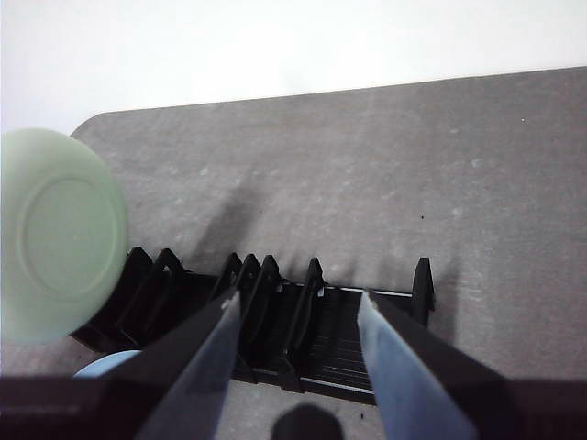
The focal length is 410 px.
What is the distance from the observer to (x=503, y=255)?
44.0 centimetres

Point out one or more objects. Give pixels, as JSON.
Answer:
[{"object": "rack", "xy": [304, 330]}]

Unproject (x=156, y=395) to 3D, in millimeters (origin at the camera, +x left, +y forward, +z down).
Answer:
(25, 72, 31)

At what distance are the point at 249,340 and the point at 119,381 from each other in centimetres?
36.0

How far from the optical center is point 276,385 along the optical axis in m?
0.42

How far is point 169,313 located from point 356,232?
0.822ft

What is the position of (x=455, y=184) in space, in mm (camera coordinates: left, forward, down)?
(-194, 520, -43)

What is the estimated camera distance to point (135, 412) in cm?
6.5

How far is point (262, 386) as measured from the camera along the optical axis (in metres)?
0.42

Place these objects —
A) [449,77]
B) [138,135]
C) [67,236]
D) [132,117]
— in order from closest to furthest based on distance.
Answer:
[67,236], [449,77], [138,135], [132,117]

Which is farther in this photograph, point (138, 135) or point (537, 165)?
point (138, 135)

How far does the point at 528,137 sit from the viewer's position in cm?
53.4

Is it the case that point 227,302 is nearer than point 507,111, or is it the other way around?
point 227,302

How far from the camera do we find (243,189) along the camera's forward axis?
638mm

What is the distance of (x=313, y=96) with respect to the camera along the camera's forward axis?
0.75 metres

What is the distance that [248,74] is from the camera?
2.541 ft

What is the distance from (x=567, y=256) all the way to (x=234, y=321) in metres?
0.42

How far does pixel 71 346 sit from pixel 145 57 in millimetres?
552
